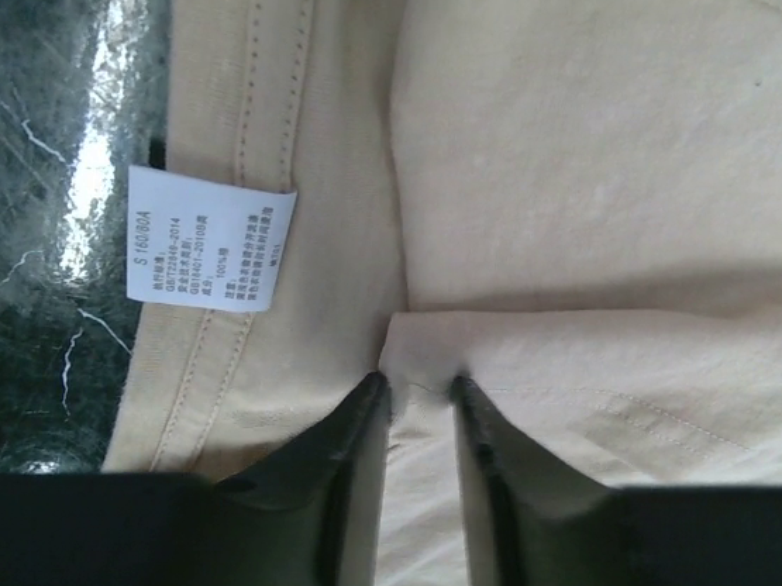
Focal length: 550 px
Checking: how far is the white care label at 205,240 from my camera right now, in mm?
116 mm
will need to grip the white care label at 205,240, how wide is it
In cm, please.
3.0 cm
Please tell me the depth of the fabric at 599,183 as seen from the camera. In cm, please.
13.6 cm
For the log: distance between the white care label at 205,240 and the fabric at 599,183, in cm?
9.4 cm
